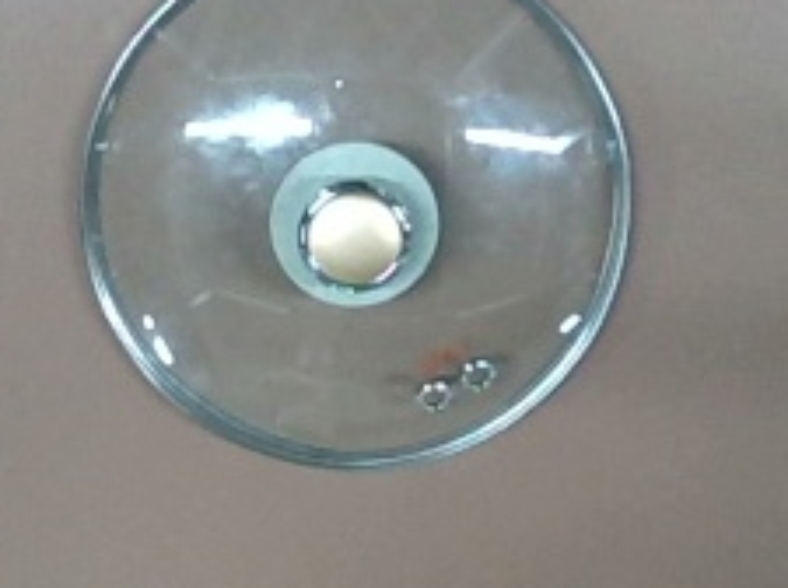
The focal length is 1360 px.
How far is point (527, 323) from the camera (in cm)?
60.3
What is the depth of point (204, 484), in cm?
62.8
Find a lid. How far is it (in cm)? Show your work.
Pixel: (358, 166)
Edge pixels: (82, 201), (628, 201)
Apparent span = 628 - 82 = 546 px
Physical span ≈ 24.0 cm
Distance = focal length · physical span / apparent span = 1360 · 24.0 / 546 = 59.8 cm
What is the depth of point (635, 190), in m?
0.595
